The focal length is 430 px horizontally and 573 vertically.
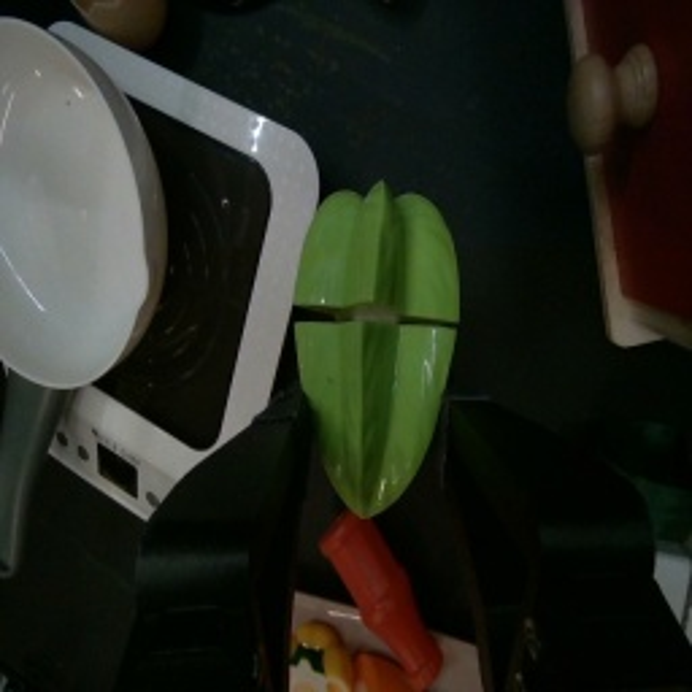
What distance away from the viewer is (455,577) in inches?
8.24

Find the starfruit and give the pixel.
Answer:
(374, 339)

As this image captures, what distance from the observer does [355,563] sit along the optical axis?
0.639 ft

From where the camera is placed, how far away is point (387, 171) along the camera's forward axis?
0.655 ft

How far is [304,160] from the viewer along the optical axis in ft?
0.609
